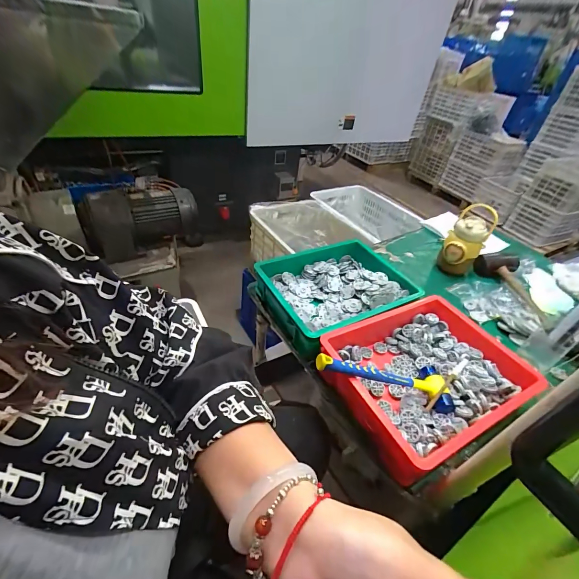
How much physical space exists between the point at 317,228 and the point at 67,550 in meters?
1.31

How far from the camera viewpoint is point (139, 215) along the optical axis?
133.6 centimetres

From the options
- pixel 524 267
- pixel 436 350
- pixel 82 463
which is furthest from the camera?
pixel 524 267

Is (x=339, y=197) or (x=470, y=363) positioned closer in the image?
(x=470, y=363)

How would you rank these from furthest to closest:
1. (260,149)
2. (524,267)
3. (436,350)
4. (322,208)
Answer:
(260,149) → (322,208) → (524,267) → (436,350)

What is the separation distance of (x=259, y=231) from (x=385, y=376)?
0.86m

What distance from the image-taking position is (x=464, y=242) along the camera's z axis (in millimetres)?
874

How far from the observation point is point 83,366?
19.0cm

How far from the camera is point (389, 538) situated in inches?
6.76

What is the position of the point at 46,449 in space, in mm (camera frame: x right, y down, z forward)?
(-120, 79, 149)

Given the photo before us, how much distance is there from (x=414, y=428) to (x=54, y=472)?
49.9cm

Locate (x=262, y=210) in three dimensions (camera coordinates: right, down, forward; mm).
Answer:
(-116, -344, 1317)

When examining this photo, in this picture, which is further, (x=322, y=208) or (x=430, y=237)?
(x=322, y=208)

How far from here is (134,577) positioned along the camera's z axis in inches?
7.04

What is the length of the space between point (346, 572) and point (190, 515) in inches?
11.15

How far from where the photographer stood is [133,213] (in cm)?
133.1

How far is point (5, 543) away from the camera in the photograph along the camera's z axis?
135 mm

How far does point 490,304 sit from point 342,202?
2.994 feet

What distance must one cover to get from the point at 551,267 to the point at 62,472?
1.32 meters

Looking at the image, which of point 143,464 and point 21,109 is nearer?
point 143,464

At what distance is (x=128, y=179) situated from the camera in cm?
187.3

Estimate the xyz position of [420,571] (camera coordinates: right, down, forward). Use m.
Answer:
(0.069, 0.148, 0.158)

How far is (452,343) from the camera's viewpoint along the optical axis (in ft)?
2.18
